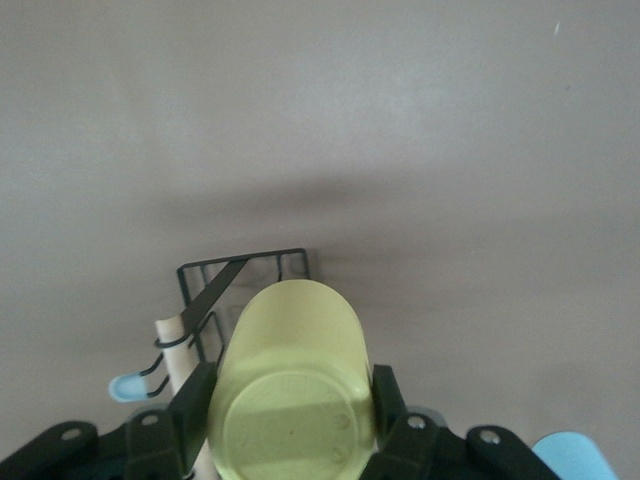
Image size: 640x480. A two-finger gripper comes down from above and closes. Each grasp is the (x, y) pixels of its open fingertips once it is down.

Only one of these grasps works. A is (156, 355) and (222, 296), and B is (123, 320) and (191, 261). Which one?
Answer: A

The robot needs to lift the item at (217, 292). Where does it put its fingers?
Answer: [[161, 267], [214, 390]]

